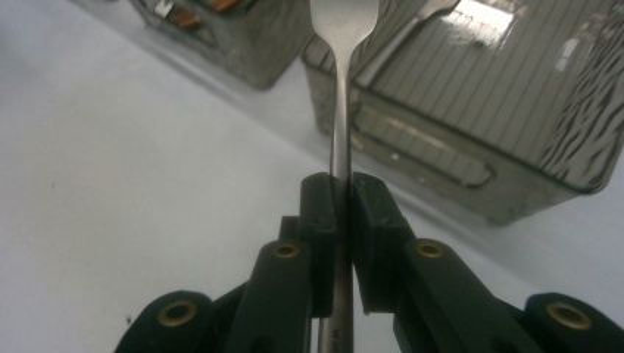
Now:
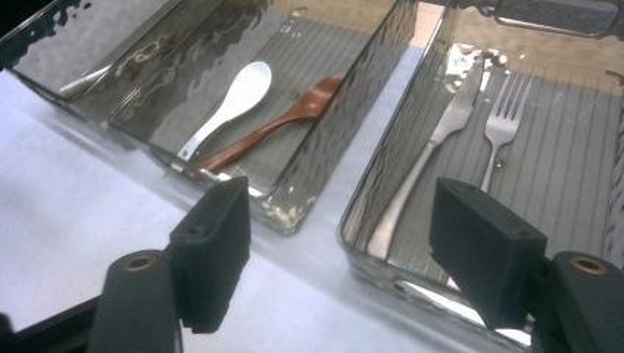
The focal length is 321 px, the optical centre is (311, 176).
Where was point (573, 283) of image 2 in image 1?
on the gripper
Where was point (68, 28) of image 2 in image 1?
out of view
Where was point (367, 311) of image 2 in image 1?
[325, 160]
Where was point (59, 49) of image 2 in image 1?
out of view
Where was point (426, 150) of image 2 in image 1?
[408, 25]
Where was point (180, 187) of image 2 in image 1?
[160, 40]
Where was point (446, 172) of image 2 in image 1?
[425, 47]
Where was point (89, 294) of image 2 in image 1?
[64, 128]
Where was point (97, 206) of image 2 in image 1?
[74, 51]
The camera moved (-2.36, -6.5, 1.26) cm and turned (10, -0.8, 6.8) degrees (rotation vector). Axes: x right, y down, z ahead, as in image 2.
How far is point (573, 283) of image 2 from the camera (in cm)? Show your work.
Match in image 1: it moves with the camera, so can't triangulate
Estimated depth ≈ 5.9 cm
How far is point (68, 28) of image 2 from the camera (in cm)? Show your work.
Match in image 1: out of view, so can't triangulate
Estimated depth ≈ 35.8 cm
